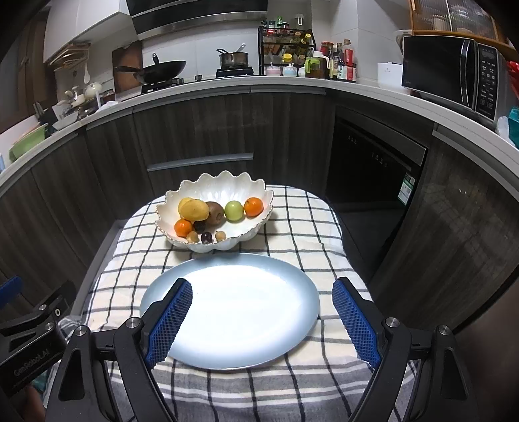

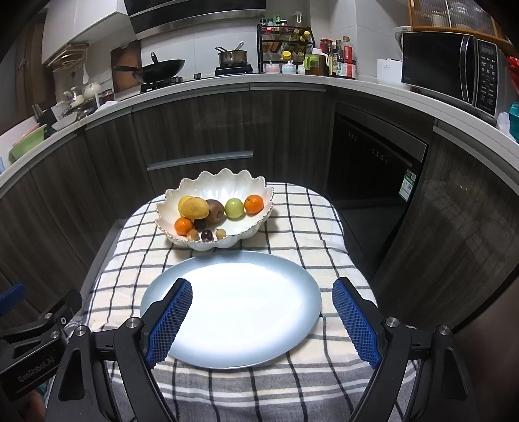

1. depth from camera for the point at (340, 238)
44.8 cm
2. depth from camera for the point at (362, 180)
72.9 cm
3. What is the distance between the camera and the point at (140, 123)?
85.4 cm
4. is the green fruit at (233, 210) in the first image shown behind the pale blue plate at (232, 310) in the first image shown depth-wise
Yep
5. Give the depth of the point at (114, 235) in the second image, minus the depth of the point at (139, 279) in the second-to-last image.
79.0 cm
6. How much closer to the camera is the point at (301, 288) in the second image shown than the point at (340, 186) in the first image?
60.2 cm
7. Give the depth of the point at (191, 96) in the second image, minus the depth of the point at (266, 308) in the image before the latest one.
49.3 cm
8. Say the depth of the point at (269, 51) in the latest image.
109.1 cm
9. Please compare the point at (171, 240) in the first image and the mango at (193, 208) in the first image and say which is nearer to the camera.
The point at (171, 240) in the first image
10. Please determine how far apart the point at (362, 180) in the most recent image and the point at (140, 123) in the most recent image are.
106.6 cm
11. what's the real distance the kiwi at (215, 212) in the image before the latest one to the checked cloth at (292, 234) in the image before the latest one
18.8 cm
